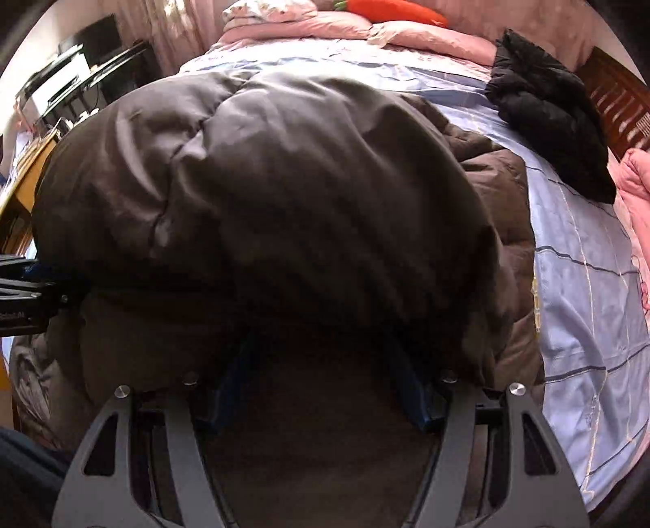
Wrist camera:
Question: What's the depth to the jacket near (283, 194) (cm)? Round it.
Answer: 7

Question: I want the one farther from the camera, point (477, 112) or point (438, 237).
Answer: point (477, 112)

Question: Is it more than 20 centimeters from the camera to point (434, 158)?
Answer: no

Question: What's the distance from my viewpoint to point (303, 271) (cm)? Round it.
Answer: 8

